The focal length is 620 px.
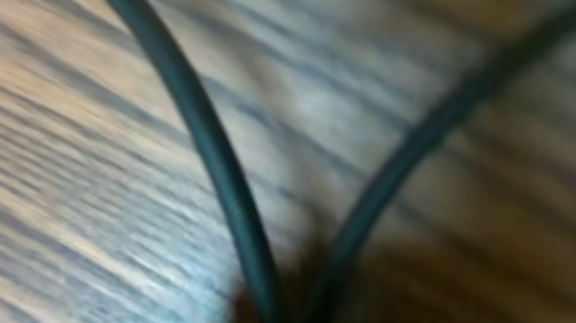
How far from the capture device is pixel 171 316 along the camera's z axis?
10.7 centimetres

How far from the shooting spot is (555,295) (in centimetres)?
9.0

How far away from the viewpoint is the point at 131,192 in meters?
0.103

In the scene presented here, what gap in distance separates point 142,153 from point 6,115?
0.083ft

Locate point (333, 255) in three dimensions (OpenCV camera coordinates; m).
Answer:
(0.007, 0.014, 0.096)

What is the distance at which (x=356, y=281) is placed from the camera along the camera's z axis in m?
0.096

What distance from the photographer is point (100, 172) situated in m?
0.103

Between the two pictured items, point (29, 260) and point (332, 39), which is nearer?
point (332, 39)

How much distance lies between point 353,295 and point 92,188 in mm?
46

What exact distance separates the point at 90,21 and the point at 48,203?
0.032 m

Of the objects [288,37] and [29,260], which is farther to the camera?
[29,260]

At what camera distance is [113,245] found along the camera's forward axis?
10.6 centimetres

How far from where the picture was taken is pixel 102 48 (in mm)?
98

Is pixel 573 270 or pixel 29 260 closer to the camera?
pixel 573 270

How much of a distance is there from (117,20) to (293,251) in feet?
0.148

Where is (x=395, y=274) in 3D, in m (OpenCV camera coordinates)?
(0.016, 0.017, 0.095)

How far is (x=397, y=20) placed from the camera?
0.281ft

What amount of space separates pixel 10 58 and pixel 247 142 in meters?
0.042

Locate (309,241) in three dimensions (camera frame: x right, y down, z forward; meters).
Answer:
(0.003, 0.012, 0.097)

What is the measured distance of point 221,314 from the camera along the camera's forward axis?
4.10 inches
